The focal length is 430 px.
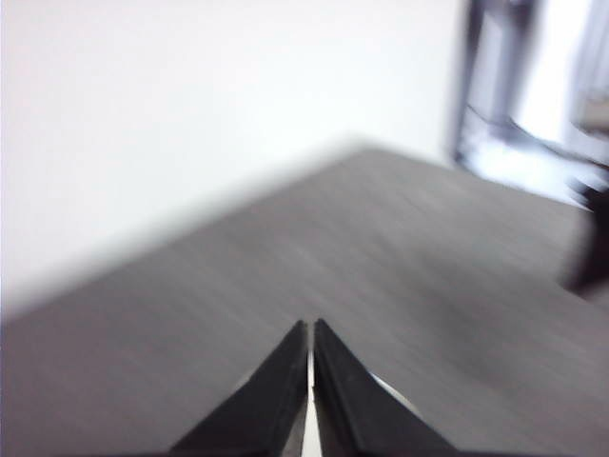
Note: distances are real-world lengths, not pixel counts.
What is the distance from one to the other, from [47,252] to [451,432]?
641 mm

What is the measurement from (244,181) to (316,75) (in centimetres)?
29.4

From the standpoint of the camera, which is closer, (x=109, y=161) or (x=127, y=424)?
(x=127, y=424)

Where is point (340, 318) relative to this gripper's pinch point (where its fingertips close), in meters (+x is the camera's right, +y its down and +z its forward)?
(0.042, 0.105, 0.527)

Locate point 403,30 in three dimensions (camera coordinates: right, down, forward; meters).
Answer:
(0.243, -0.522, 1.144)

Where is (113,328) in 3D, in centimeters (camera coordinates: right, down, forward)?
(-28.3, 14.3, 62.2)

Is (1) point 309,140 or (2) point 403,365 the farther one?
(1) point 309,140

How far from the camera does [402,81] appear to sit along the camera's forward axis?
1.217 metres

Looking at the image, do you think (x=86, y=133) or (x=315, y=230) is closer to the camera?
(x=86, y=133)

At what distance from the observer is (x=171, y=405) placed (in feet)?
1.689

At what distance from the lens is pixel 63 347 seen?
589 millimetres

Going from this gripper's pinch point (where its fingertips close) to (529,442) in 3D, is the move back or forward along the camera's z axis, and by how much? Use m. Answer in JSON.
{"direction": "forward", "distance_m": 0.362}

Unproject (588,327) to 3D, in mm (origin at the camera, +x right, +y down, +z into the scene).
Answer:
(409, 145, 641)

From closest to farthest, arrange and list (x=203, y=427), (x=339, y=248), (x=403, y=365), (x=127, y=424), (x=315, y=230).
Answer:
(x=203, y=427)
(x=127, y=424)
(x=403, y=365)
(x=339, y=248)
(x=315, y=230)

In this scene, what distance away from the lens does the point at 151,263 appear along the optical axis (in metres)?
0.762

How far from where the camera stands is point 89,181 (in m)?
0.702

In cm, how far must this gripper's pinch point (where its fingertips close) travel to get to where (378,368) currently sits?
47.8

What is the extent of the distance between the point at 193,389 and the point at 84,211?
0.368m

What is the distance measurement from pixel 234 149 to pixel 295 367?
843mm

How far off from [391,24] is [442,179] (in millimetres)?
416

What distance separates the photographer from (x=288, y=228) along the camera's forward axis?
86.5cm

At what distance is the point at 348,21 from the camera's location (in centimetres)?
99.0

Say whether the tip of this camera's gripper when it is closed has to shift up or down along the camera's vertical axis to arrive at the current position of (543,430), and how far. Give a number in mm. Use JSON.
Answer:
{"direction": "down", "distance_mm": 202}

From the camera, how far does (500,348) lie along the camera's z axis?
0.603 metres

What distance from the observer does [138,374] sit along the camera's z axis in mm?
553

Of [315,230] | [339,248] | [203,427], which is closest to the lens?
[203,427]

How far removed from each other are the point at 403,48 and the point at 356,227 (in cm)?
58.7
